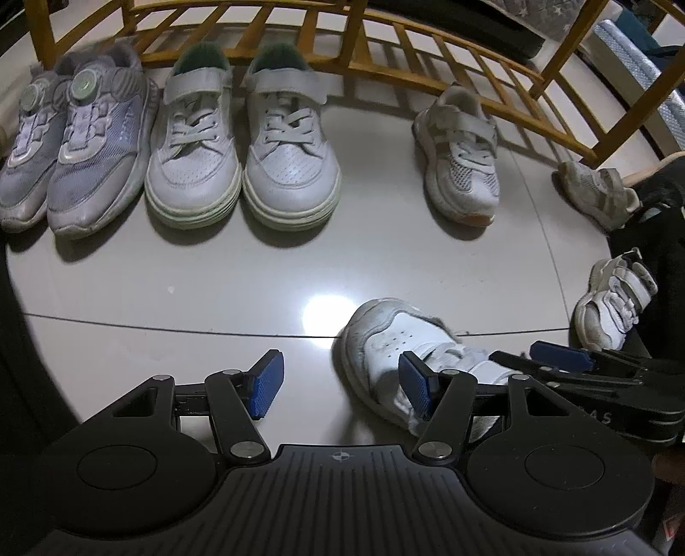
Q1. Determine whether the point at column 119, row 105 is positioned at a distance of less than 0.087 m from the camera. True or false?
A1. False.

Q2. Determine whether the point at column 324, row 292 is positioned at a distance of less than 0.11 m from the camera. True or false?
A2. False.

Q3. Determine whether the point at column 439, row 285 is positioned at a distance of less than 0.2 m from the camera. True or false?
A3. False.

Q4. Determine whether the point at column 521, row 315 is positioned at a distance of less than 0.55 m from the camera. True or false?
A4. True.

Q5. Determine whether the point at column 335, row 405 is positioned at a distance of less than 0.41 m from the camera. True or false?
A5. True.

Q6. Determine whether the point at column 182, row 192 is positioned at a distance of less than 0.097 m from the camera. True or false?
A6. False.

